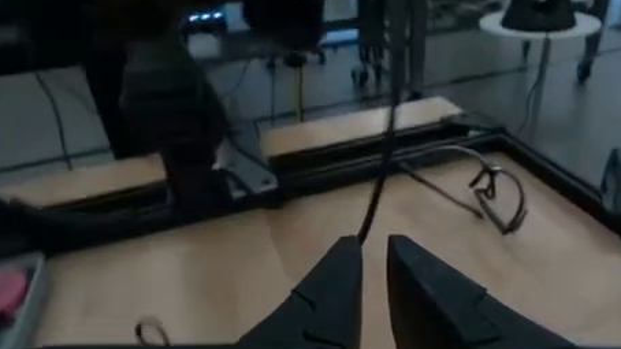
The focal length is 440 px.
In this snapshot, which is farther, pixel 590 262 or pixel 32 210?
pixel 32 210

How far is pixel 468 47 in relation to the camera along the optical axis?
11.403 feet

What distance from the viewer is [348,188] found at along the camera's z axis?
505mm

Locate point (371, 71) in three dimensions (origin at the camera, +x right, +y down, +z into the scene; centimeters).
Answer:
(40.6, -67.8, 293.3)

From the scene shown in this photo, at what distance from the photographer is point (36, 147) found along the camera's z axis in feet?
8.069

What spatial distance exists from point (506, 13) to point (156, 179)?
1.521 meters

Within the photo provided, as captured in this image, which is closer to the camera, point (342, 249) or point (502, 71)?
point (342, 249)

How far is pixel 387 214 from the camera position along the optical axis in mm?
460

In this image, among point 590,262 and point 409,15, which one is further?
point 409,15

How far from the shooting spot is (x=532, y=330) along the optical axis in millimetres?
60

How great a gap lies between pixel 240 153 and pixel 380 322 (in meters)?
0.246

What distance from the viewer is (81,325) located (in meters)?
0.366

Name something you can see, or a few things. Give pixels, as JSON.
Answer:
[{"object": "cord", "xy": [370, 221]}]

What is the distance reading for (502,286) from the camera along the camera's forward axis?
1.179 ft

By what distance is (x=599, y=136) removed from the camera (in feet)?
7.198

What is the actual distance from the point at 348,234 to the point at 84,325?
0.241 meters

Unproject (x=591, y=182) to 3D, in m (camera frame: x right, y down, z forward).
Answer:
(0.288, 0.008, 0.439)

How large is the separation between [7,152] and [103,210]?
241.3 centimetres
